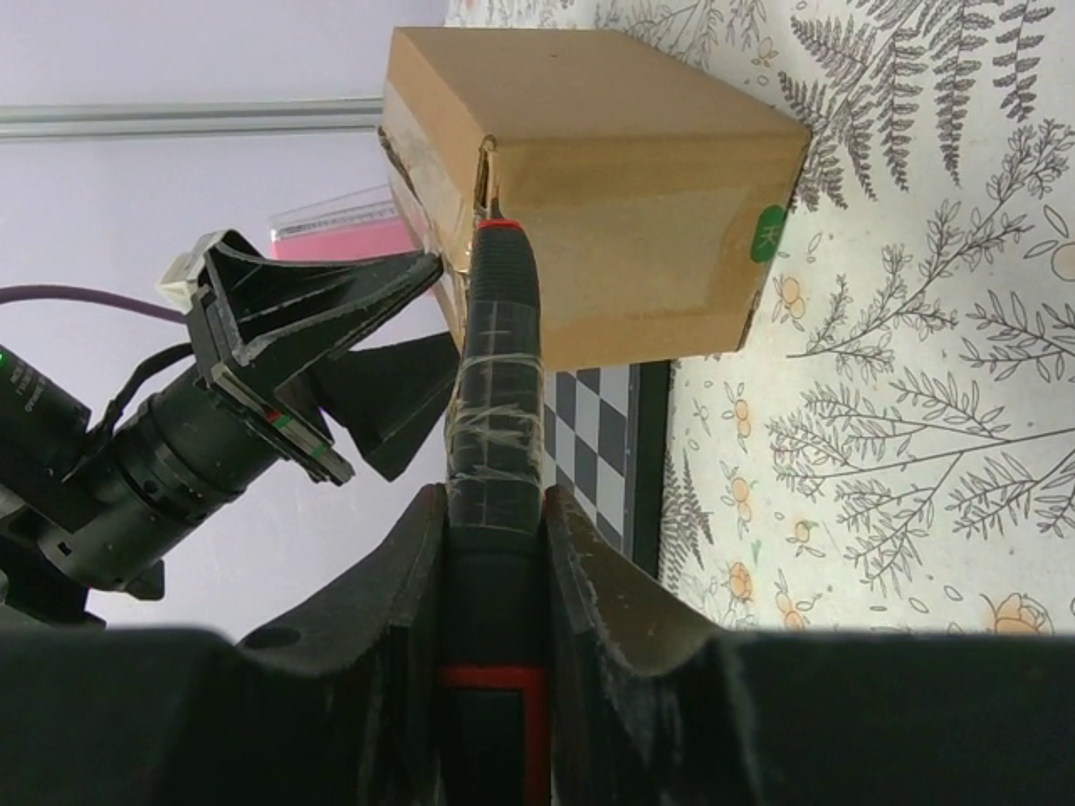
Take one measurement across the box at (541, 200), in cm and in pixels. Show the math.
True size ≈ 15.9 cm
Edges: (399, 197), (788, 206)
Size in the image = √((788 - 399)² + (206 - 197)²) = 389 px
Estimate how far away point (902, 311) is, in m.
0.223
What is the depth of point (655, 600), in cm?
8.4
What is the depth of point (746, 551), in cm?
32.4
